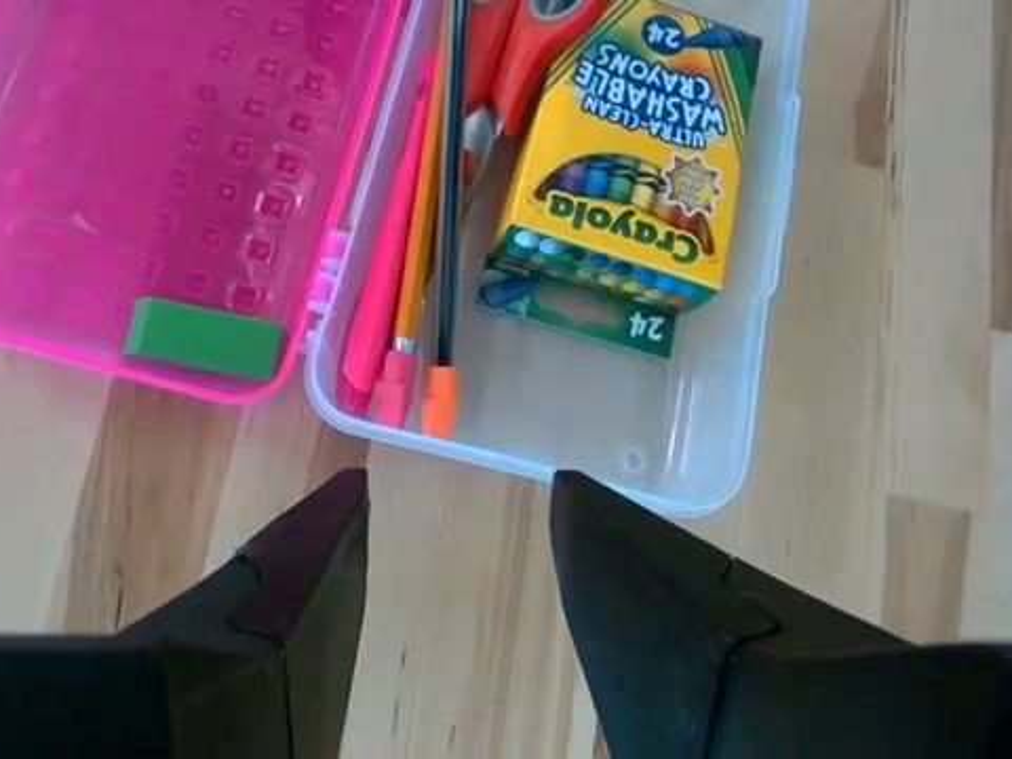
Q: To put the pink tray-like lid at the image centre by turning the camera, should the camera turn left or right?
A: left
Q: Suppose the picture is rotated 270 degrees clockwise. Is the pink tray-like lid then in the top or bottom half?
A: bottom
